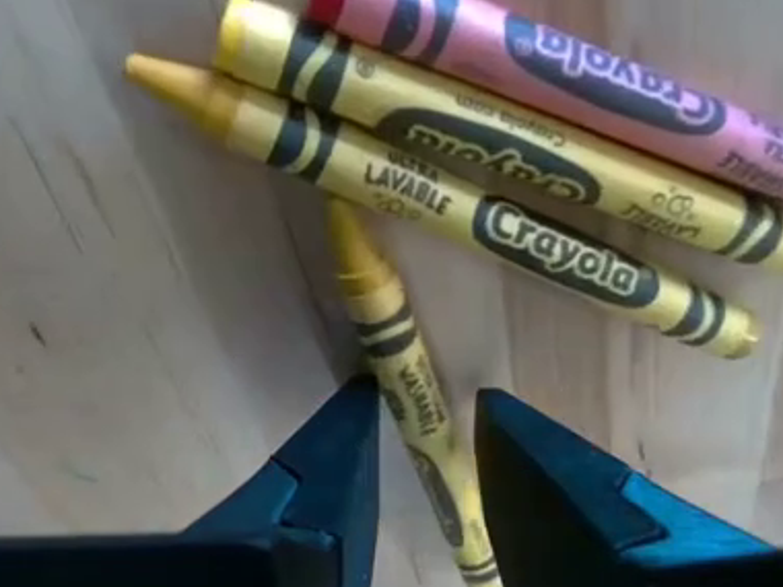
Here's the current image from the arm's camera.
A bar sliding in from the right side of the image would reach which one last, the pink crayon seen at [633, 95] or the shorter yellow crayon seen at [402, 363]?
The shorter yellow crayon.
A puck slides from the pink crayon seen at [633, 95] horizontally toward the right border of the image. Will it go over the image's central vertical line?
No.
